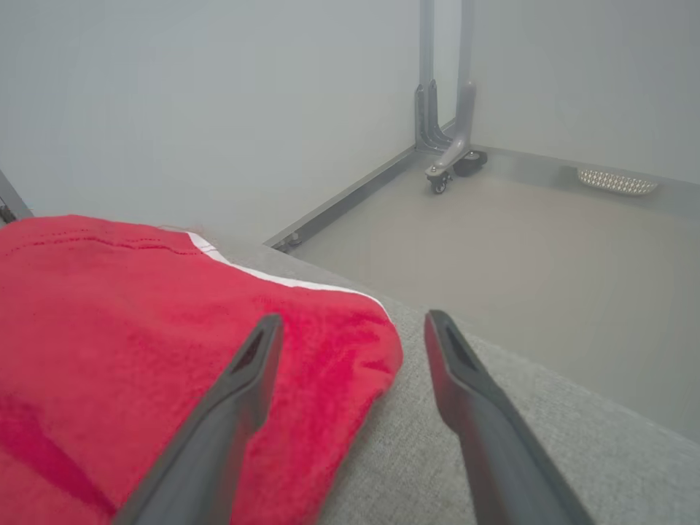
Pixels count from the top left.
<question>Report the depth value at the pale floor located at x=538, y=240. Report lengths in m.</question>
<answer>0.78 metres</answer>
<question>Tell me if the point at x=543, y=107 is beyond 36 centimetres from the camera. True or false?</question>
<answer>true</answer>
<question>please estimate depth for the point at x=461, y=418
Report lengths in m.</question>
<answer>0.08 metres</answer>
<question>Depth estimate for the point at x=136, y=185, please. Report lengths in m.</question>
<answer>0.56 metres</answer>
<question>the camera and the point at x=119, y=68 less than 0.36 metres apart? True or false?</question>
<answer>false</answer>
